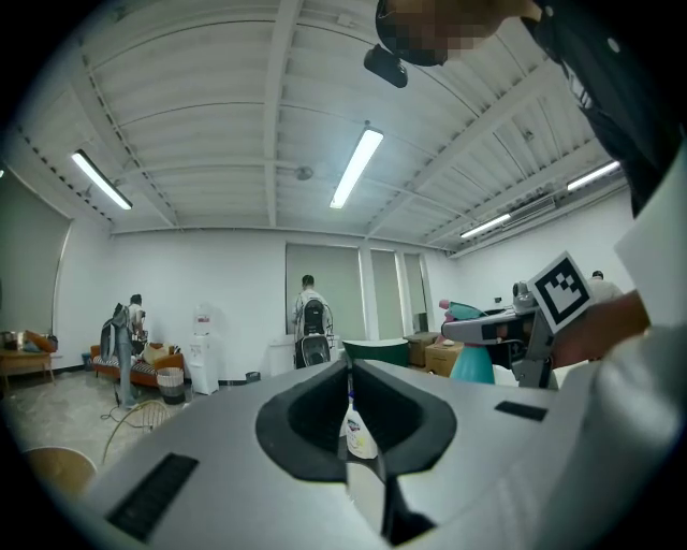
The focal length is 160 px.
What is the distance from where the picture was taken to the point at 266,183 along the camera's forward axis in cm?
168.4

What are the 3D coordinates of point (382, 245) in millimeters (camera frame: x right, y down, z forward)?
(890, -696, 3734)

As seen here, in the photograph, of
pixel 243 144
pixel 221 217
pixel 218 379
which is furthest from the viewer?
pixel 221 217

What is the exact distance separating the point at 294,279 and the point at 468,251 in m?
4.631

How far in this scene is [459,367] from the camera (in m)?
0.175

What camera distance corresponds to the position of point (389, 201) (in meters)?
2.580

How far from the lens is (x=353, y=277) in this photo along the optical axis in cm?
338.8

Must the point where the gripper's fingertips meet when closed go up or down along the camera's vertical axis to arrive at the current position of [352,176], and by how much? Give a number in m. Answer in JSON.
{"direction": "up", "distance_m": 1.134}

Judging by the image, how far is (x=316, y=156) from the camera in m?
1.628

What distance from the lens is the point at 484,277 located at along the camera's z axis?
11.993 feet

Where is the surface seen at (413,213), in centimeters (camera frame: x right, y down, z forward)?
(133.0, -119.5, 288.1)

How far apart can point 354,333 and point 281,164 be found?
301.1 centimetres

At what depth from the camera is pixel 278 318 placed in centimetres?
257.6

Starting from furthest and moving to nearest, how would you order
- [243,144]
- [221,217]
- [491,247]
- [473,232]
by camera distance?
[491,247] > [473,232] > [221,217] > [243,144]

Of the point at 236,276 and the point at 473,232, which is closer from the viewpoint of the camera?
the point at 236,276

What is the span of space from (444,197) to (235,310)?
4041mm

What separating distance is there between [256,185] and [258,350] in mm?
2534

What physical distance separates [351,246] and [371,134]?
2429mm

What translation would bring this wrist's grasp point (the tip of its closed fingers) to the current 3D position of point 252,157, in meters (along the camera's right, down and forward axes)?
(-1.038, -1.368, 1.314)

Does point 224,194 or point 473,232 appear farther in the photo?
point 473,232

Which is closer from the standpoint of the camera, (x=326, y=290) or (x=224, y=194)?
(x=224, y=194)

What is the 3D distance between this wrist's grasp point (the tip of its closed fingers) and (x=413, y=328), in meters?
4.034

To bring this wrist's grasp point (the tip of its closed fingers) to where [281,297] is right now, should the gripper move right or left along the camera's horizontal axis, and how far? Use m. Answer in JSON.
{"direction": "left", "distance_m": 1.108}

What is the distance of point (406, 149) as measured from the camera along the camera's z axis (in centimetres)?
156.0

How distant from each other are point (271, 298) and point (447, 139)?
11.082 ft

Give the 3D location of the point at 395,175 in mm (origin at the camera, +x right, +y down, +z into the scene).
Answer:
(702, -1382, 1989)

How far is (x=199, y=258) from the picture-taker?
2.257m
